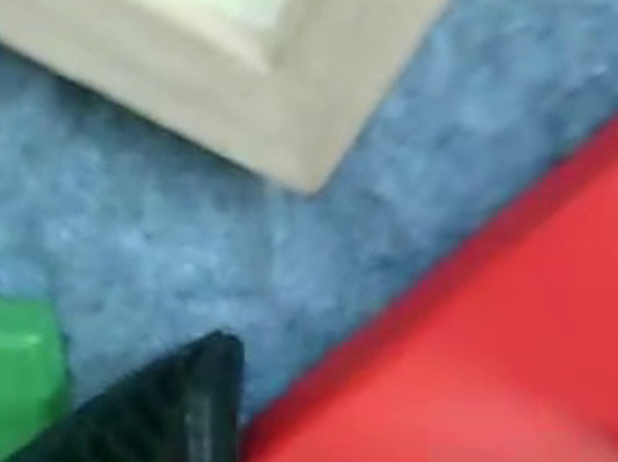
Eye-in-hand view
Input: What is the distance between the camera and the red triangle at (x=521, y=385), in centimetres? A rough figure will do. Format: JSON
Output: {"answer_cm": 10}
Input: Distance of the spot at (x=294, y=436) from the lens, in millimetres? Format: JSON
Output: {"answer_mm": 108}
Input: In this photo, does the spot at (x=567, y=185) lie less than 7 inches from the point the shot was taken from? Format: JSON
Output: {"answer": true}
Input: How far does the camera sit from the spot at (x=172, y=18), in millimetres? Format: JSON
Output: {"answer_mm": 84}
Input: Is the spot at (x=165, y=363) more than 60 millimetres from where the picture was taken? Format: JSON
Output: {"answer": true}
